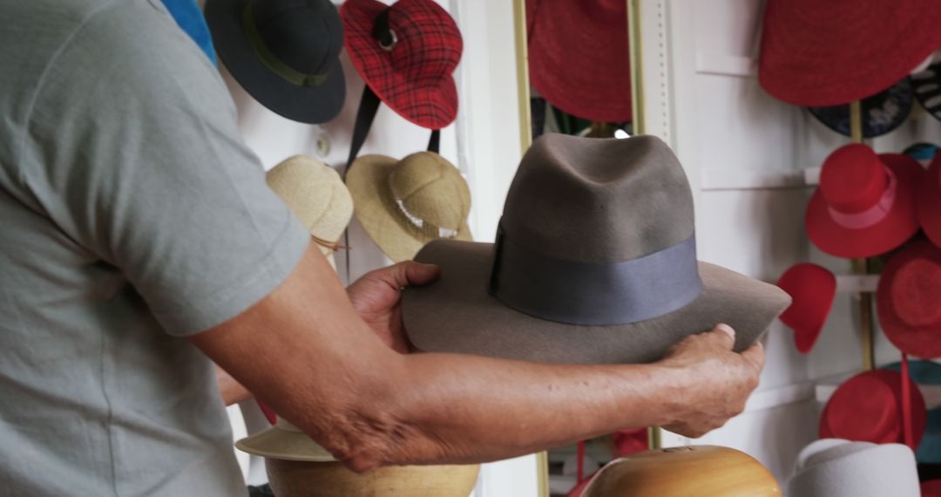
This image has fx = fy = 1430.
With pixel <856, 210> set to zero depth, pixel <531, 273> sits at -1.31 meters.
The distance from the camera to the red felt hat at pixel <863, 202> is 3.24 meters.
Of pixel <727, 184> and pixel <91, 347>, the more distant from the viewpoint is pixel <727, 184>.
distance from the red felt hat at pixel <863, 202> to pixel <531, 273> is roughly 1.51 meters
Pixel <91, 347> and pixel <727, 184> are 2.09 meters apart.
